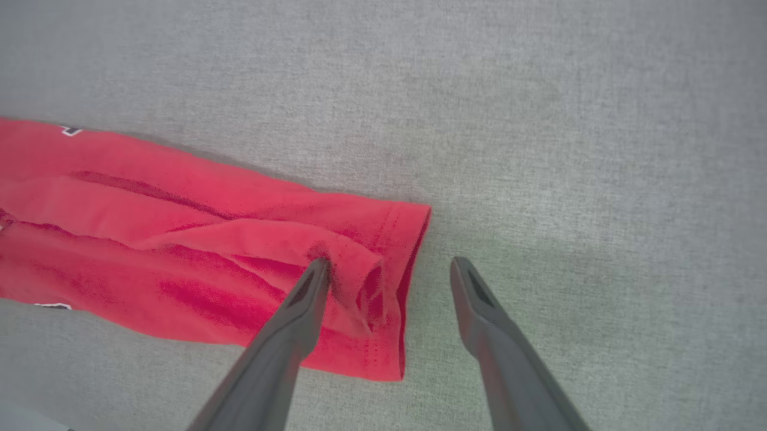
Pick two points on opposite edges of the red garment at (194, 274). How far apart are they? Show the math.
Physical size ≈ 10.0 cm
Edges: (179, 339), (220, 164)
Size in pixels = sqrt((220 - 179)^2 + (339 - 164)^2) = 180 px
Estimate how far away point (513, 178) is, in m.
0.148
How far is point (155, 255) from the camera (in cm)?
16.2
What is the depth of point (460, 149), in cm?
15.4
